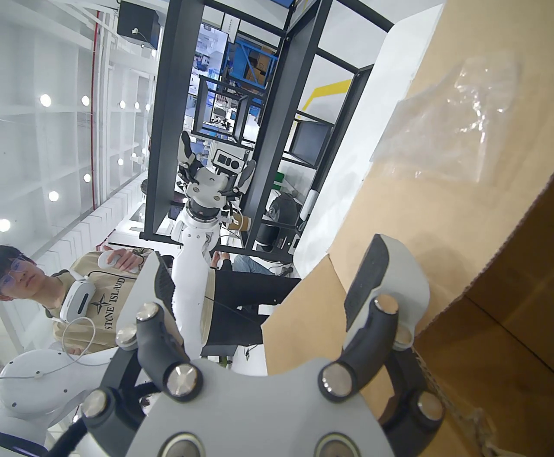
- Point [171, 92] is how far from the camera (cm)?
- 54.0 centimetres.
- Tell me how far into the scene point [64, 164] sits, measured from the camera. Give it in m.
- 3.329 metres.
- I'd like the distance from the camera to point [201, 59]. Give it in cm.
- 263.9 centimetres.
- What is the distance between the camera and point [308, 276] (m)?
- 0.216 metres.
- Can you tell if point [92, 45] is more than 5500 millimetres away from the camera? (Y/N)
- N.
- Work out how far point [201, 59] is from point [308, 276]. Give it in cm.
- 350.6 centimetres.
